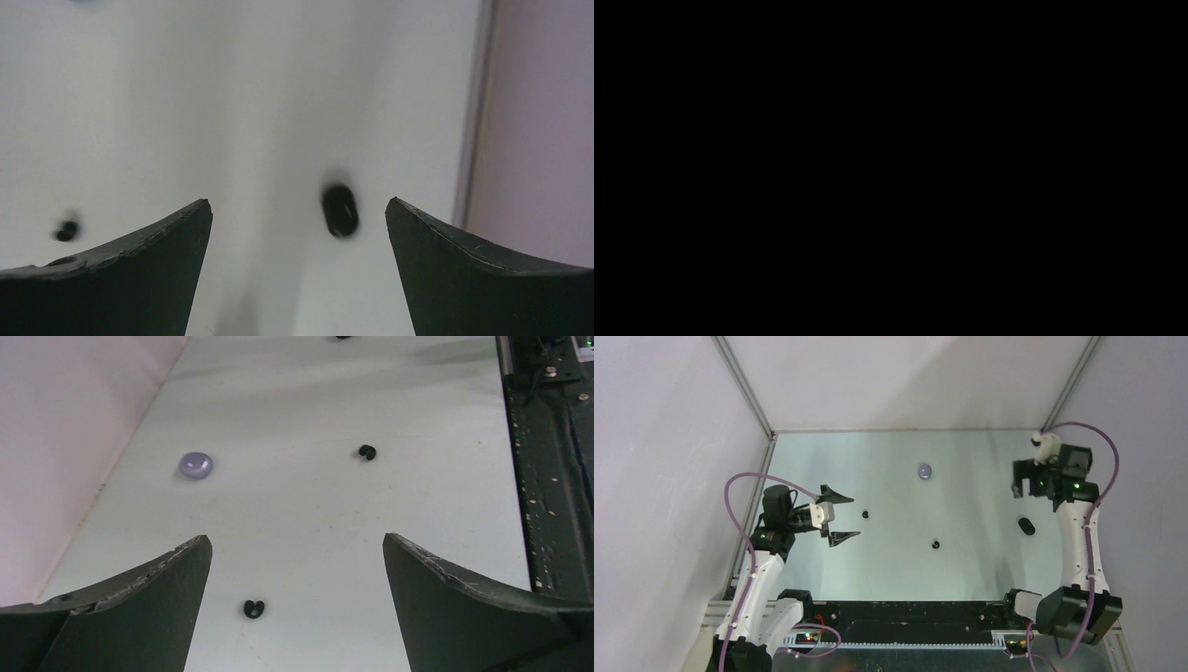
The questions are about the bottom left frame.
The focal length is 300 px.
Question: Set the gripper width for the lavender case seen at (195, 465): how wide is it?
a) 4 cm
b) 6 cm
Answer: b) 6 cm

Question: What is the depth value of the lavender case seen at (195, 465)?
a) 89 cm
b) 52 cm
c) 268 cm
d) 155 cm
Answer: b) 52 cm

